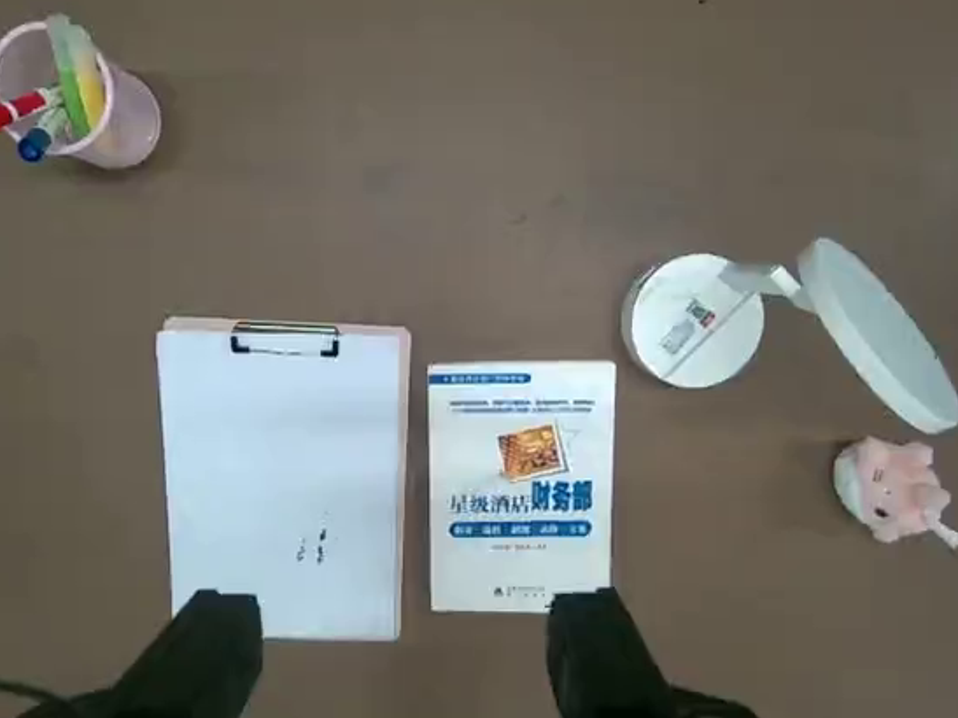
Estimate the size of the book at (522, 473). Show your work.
Physical size ≈ 24.2 cm
Edges: (522, 363), (522, 610)
Size in pixels = 610 - 363 = 247 px
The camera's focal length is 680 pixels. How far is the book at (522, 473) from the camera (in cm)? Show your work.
Distance = focal length * physical size / size in pixels = 680 * 24.2 / 247 = 66.6 cm
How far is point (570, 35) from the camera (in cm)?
57.7
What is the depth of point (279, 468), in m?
0.634
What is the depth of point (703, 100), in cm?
58.9
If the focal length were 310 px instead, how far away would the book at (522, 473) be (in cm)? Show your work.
Distance = focal length * physical size / size in pixels = 310 * 24.2 / 247 = 30.4 cm
